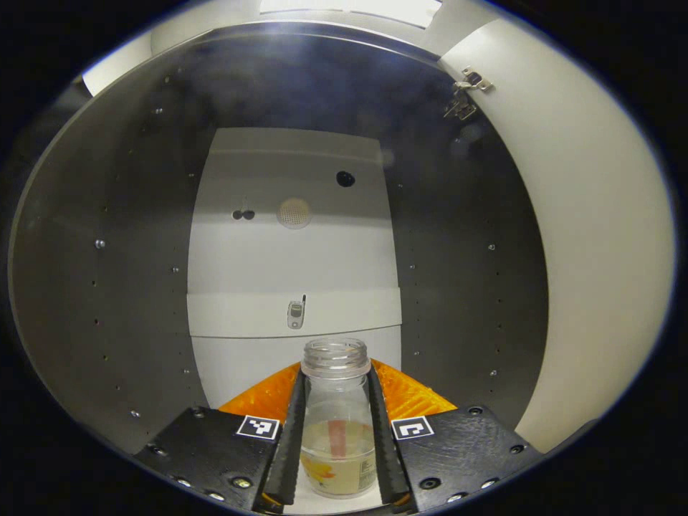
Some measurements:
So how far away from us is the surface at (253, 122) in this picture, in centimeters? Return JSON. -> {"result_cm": 33.6}
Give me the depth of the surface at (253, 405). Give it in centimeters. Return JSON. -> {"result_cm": 7.7}
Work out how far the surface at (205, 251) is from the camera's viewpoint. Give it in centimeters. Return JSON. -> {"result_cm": 29.2}
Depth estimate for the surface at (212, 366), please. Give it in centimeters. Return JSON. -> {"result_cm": 26.3}
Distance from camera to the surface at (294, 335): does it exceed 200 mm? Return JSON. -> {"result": true}
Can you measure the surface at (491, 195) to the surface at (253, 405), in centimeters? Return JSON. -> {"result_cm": 26.5}
